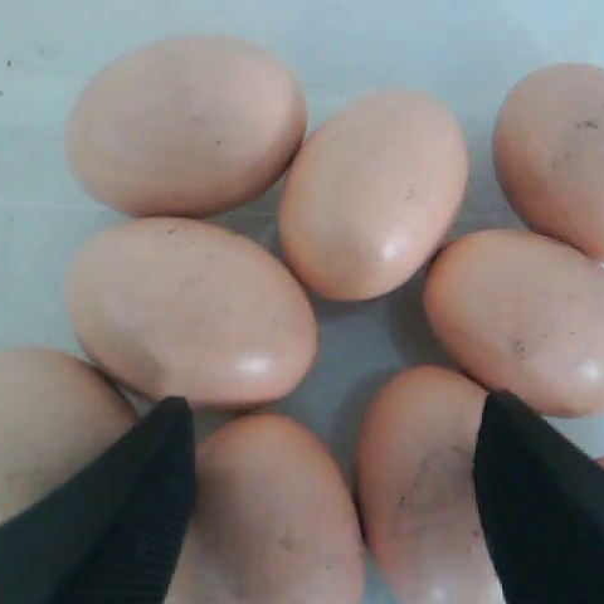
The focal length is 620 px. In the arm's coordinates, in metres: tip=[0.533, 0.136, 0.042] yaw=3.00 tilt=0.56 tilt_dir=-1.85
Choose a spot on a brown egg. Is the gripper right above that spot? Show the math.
Brown egg: pixel (590, 162)
Going straight down, the gripper lands at: (323, 428)
Gap right in the picture ≈ 0.055 m
Gap up in the picture ≈ 0.060 m
Picture right, in the arm's axes = (cos(yaw), sin(yaw)) = (cos(3.00), sin(3.00)) = (-0.990, 0.141)
Picture up, in the arm's axes = (-sin(yaw), cos(yaw)) = (-0.141, -0.990)
Move = gap right × picture right + gap up × picture up = 0.055 × (-0.990, 0.141) + 0.060 × (-0.141, -0.990) = (-0.063, -0.052) m
Goal = tip + move = (0.533, 0.136) + (-0.063, -0.052) = (0.470, 0.084) m
Distance to move = √((-0.063)² + (-0.052)²) = 0.082 m
Lined up (within 0.02 m)? 0.082 ≥ 0.02, so no
